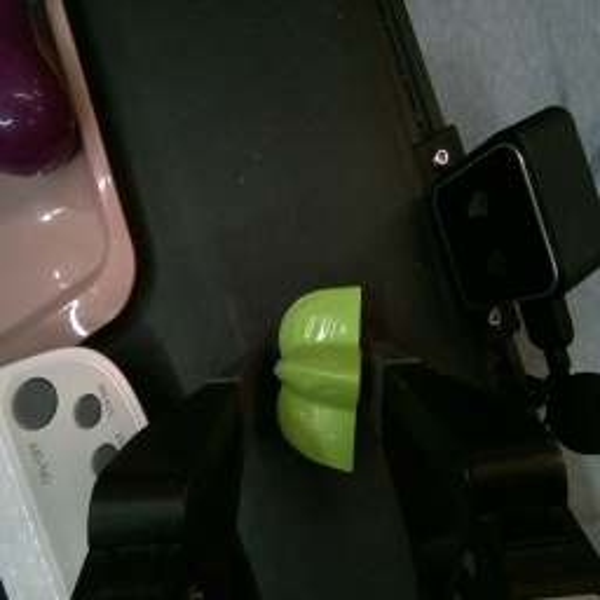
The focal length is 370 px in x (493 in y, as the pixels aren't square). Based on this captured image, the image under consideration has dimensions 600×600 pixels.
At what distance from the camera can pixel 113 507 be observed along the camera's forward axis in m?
0.07

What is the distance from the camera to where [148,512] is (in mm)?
69

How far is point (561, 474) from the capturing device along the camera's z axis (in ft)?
0.24

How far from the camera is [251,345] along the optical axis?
145mm

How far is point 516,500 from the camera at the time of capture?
0.07m

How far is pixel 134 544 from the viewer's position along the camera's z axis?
6.9 centimetres

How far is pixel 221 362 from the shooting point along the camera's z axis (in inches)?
5.63

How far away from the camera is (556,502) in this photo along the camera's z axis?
0.236 feet

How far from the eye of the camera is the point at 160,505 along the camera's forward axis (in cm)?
6.9

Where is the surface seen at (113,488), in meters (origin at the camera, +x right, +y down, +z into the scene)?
(-0.036, 0.027, 0.070)
